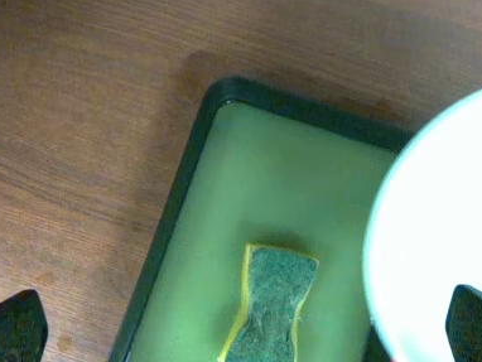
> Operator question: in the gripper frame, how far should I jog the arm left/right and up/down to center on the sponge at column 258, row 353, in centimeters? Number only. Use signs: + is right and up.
0.7, -18.0
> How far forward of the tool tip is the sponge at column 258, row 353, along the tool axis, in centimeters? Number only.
13.5
